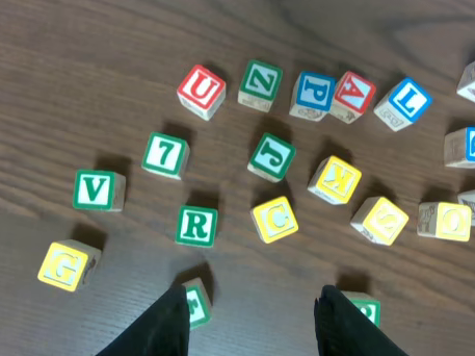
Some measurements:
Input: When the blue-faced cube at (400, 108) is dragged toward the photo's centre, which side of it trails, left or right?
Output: Right.
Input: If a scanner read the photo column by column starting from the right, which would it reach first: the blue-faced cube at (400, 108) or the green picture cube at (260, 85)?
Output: The blue-faced cube.
